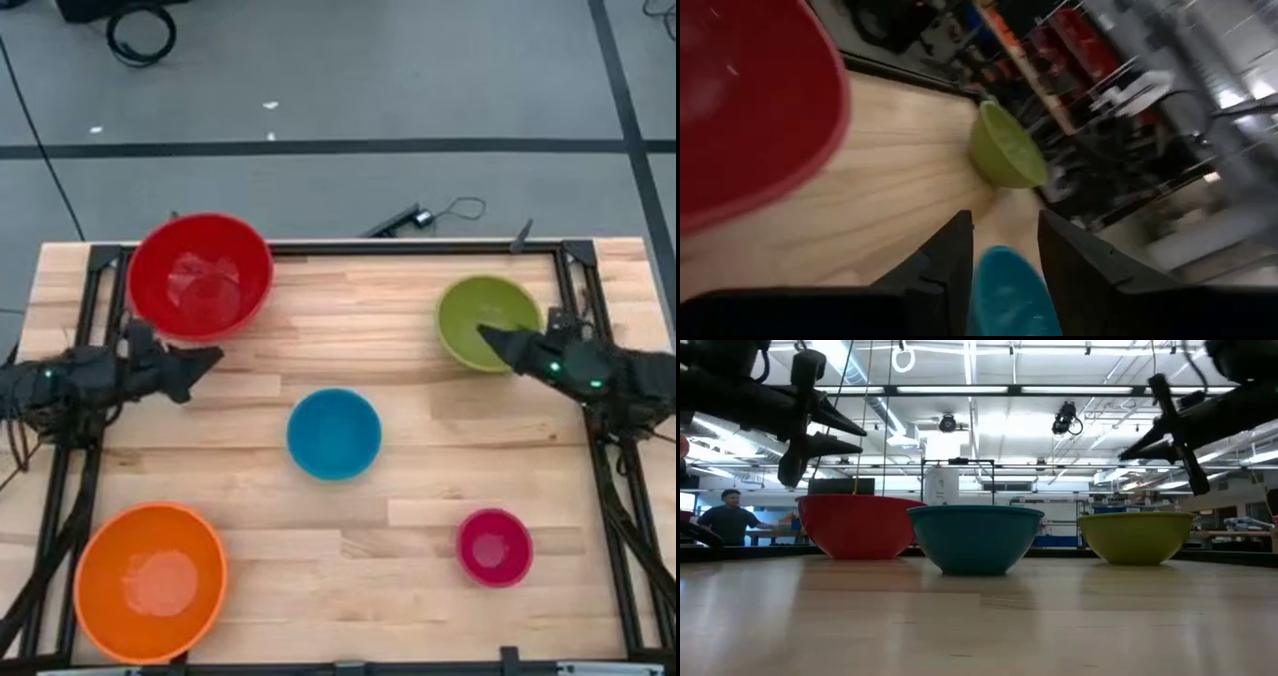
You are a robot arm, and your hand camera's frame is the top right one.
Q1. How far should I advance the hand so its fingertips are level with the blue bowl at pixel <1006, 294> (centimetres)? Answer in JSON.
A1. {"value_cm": 18.8}

